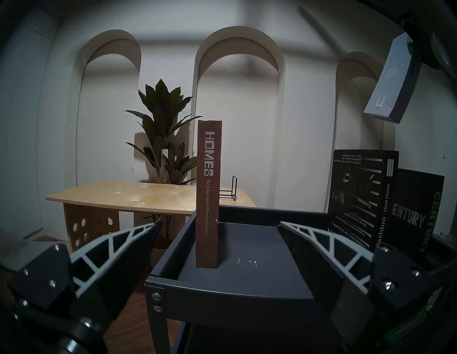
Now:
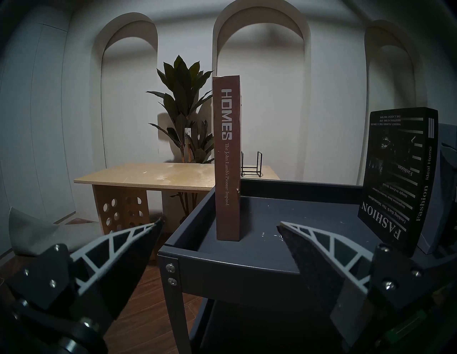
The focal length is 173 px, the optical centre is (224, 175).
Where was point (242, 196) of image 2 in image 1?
[219, 223]
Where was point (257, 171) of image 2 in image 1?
[232, 194]
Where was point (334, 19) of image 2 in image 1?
[309, 53]
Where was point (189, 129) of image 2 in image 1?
[166, 150]
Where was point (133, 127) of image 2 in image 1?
[108, 143]
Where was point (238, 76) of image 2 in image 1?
[220, 121]
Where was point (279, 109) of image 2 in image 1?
[253, 136]
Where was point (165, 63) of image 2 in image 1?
[147, 85]
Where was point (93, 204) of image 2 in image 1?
[63, 223]
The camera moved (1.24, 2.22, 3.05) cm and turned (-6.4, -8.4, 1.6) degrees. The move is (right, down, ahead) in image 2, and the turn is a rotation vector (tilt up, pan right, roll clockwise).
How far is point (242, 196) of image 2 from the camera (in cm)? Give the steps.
Match in image 1: (219, 223)
Lens distortion: small
Corrected for the turn = (219, 223) rotated by (6.4, 8.4, -1.6) degrees = (245, 203)
Shift in y = 203 - 196 = 7 px, too small to triangulate
Estimated depth ≈ 51.4 cm
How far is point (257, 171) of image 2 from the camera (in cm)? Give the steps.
Match in image 1: (232, 194)
Lens distortion: small
Corrected for the turn = (232, 194) rotated by (6.4, 8.4, -1.6) degrees = (258, 174)
Shift in y = 174 - 171 = 3 px, too small to triangulate
Estimated depth ≈ 112.9 cm
